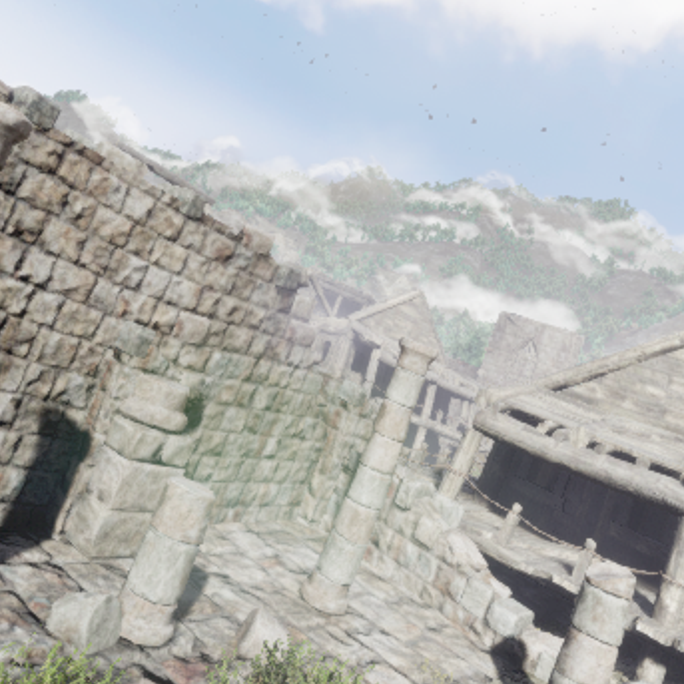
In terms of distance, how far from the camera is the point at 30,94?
700cm

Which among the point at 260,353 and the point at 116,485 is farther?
the point at 260,353

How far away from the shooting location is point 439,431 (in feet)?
108

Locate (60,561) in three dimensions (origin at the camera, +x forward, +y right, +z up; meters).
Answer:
(8.11, -3.27, -2.46)

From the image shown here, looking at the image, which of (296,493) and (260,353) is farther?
(296,493)

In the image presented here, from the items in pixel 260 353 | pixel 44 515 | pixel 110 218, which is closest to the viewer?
pixel 110 218

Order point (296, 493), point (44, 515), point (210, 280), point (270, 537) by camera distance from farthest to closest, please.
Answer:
point (296, 493)
point (270, 537)
point (210, 280)
point (44, 515)

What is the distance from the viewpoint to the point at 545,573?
12408 millimetres

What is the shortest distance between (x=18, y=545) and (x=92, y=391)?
1.89 metres

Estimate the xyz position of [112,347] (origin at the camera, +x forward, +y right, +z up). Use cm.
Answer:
(882, -307, -1)

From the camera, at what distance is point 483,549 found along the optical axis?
1353cm

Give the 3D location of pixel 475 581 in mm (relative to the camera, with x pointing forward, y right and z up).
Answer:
(11393, 2238, -3836)

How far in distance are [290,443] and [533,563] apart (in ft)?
16.5

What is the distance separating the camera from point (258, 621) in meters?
7.78

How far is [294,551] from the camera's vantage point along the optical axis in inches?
458

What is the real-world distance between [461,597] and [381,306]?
21.6 meters

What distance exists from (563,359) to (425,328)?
15178mm

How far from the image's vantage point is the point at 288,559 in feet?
36.8

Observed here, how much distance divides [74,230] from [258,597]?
215 inches

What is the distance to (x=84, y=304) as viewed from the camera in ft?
27.2

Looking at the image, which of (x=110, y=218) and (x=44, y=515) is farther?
(x=44, y=515)

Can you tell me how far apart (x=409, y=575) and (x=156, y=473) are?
5380 millimetres

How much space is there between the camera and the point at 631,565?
14054 mm
